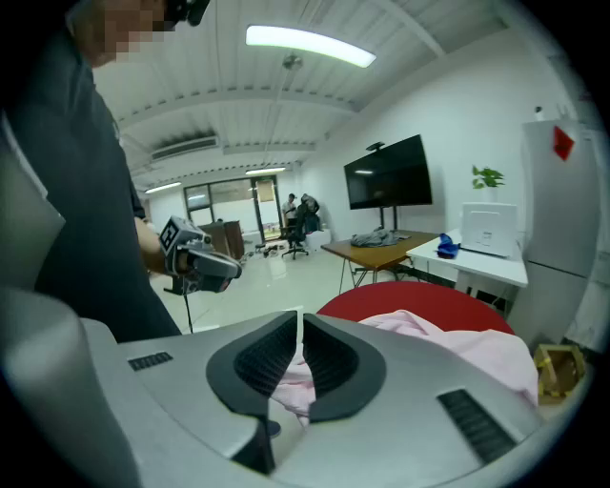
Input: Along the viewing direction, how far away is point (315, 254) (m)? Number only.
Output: 3.25
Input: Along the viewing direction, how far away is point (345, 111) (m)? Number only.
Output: 1.86
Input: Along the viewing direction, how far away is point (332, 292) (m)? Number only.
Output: 1.72
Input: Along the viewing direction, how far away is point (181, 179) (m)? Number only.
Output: 3.63
